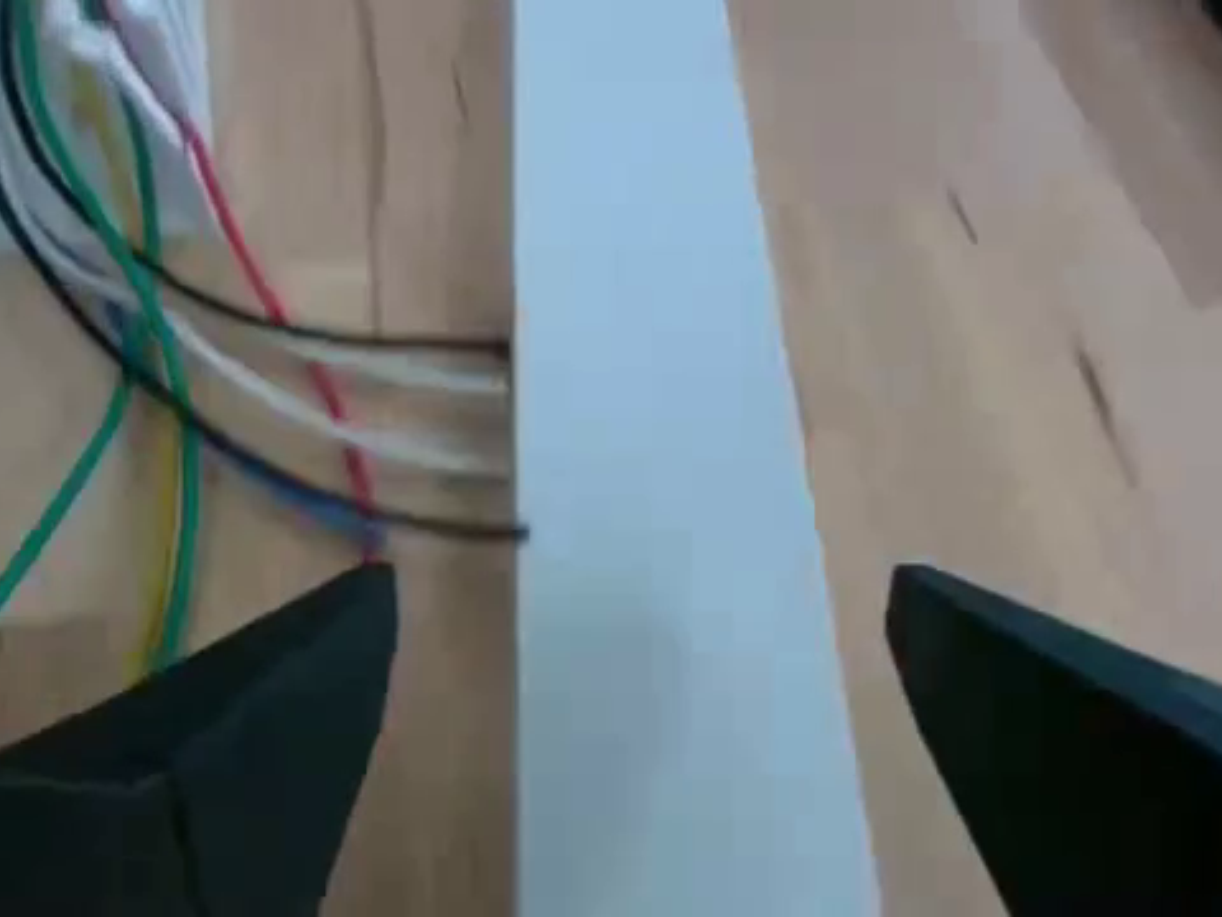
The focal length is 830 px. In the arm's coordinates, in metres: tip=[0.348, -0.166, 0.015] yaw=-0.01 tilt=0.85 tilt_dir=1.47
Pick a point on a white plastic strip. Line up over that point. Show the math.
White plastic strip: at (691, 811)
Spot straight below the gripper: (620, 650)
Error right in the picture ≈ 0.009 m
Error up in the picture ≈ -0.024 m
Picture right, in the arm's axes = (cos(yaw), sin(yaw)) = (cos(-0.01), sin(-0.01)) = (1.000, -0.010)
Picture up, in the arm's axes = (-sin(yaw), cos(yaw)) = (0.010, 1.000)
Move = error right * picture right + error up * picture up = 0.009 * (1.000, -0.010) + (-0.024) * (0.010, 1.000) = (0.009, -0.024) m
New position = tip + move = (0.348, -0.166) + (0.009, -0.024) = (0.357, -0.190) m
Length of the move = sqrt(0.009^2 + (-0.024)^2) = 0.026 m
Already lined up (within 0.02 m)? 0.026 >= 0.02, so no
